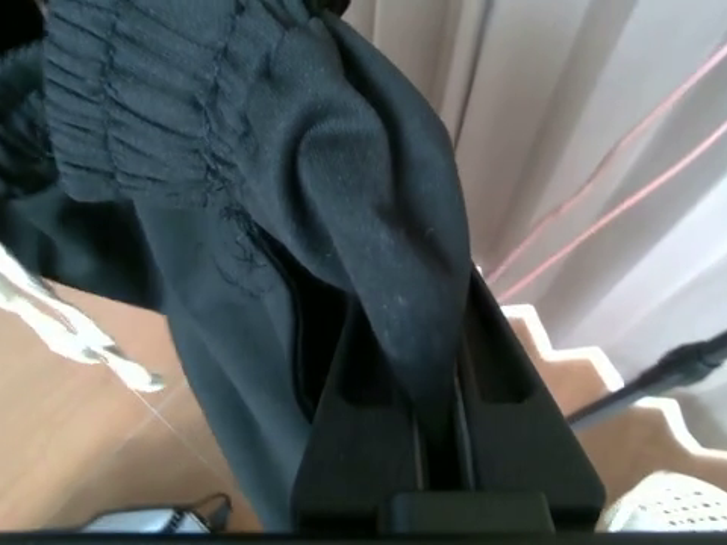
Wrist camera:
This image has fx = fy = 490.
(1) How far from the camera would you say the surface at (535, 324) is, in inches? No need to be exact. Leave out the unit.
Solution: 52
(2) Does the surface at (35, 403) appear deeper in the image than the surface at (426, 35)? Return a boolean.
Solution: true
(3) Which is the more faraway one, the surface at (623, 171) or the surface at (718, 448)?
Solution: surface at (718, 448)
